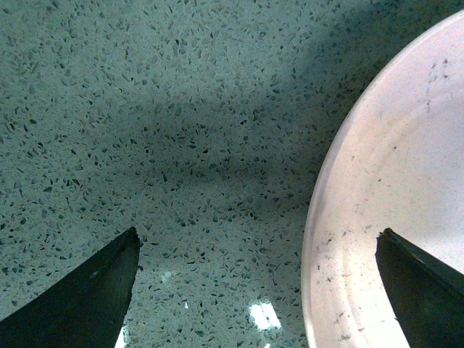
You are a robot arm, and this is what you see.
How much further along its pointing direction must the tool tip go to reach the level of the pink plate near [391, 180]? Answer in m.
0.04 meters.
The pink plate near [391, 180], left of the hand or right of it?
Right.
